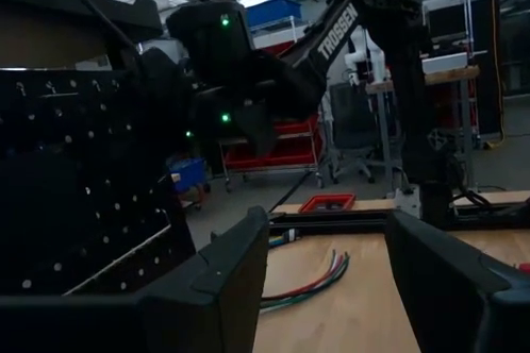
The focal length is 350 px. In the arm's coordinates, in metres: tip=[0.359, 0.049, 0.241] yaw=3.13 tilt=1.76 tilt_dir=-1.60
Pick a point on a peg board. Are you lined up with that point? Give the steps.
Peg board: pixel (69, 204)
Spot straight below the gripper: below the image
Offset right in the image ≈ -0.189 m
Offset up in the image ≈ 0.144 m
Image right, in the arm's axes = (cos(yaw), sin(yaw)) = (cos(3.13), sin(3.13)) = (-1.000, 0.012)
Image up, in the arm's axes = (-sin(yaw), cos(yaw)) = (-0.012, -1.000)
Move = offset right × image right + offset up × image up = -0.189 × (-1.000, 0.012) + 0.144 × (-0.012, -1.000) = (0.187, -0.146) m
Goal = tip + move = (0.359, 0.049) + (0.187, -0.146) = (0.546, -0.097) m
Length of the move = √(0.187² + (-0.146)²) = 0.237 m
Lined up (within 0.02 m)? 0.237 ≥ 0.02, so no
